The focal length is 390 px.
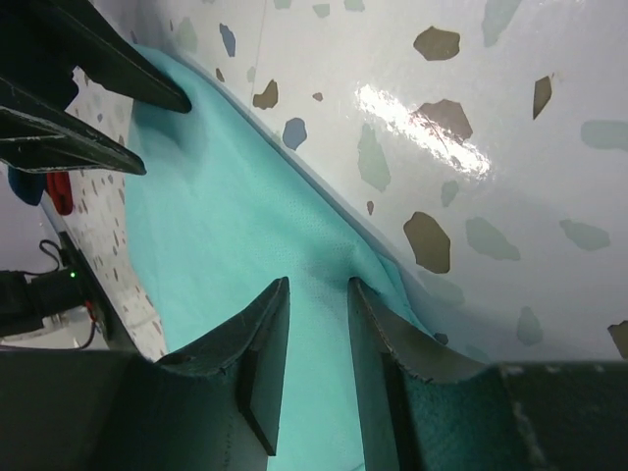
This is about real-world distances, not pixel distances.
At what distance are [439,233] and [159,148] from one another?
0.18 meters

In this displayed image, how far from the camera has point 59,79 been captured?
21.5cm

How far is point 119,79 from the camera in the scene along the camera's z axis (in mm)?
204

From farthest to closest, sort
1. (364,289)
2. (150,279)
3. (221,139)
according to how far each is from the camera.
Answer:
1. (150,279)
2. (221,139)
3. (364,289)

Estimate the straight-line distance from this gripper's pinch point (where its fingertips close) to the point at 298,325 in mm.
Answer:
35

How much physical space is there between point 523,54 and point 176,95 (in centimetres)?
16.1

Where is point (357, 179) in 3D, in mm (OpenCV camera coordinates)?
(13, -23, 140)

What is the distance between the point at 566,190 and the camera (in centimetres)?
9.2

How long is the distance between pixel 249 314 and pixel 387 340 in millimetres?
38

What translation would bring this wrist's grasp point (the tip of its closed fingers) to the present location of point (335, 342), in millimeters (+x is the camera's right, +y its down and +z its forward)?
(7, 25, 15)

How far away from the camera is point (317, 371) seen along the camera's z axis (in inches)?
6.93

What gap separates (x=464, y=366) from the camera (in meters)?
0.04

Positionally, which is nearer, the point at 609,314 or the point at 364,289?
the point at 609,314

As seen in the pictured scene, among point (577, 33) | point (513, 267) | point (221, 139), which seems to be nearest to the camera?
point (577, 33)

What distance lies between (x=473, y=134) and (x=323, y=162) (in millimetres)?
61

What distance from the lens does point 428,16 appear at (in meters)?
0.10

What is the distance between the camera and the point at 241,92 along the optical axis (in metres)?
0.17

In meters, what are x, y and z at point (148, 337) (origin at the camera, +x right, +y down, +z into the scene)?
(-0.196, 0.108, 0.434)

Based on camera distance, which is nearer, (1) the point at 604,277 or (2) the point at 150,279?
(1) the point at 604,277

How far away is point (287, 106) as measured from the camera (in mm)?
155

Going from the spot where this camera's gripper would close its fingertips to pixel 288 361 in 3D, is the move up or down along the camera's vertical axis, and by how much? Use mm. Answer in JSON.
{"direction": "down", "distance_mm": 41}

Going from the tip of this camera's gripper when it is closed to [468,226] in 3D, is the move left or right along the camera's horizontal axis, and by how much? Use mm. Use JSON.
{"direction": "right", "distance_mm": 45}

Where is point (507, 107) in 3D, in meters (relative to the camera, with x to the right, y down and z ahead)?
(0.047, -0.034, 0.096)

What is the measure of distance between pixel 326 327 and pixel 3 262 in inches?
36.57

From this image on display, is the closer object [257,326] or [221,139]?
[257,326]

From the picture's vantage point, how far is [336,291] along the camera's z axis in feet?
0.51

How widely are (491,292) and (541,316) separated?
0.01 meters
